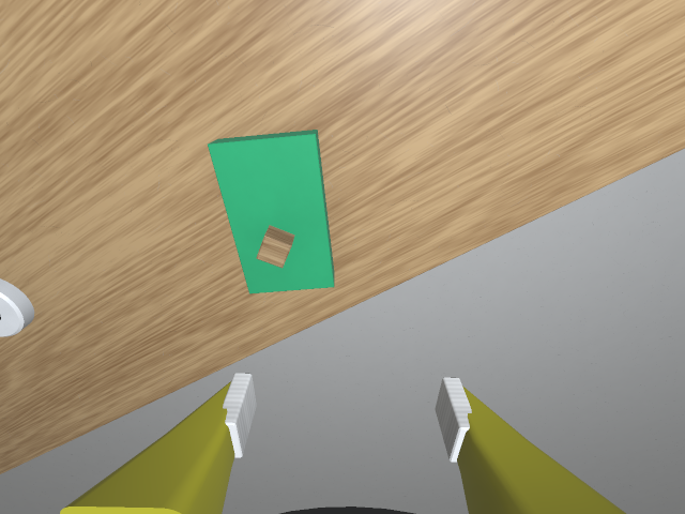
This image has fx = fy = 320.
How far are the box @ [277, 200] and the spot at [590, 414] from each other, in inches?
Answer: Approx. 82.8 inches
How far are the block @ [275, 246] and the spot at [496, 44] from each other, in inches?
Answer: Approx. 11.0 inches
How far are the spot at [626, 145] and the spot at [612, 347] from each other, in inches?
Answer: Approx. 59.9 inches
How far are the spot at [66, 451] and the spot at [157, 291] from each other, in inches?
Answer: Approx. 84.5 inches
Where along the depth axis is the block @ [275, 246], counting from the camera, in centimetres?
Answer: Approx. 32.4 centimetres
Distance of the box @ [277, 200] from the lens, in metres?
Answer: Approx. 0.330 metres
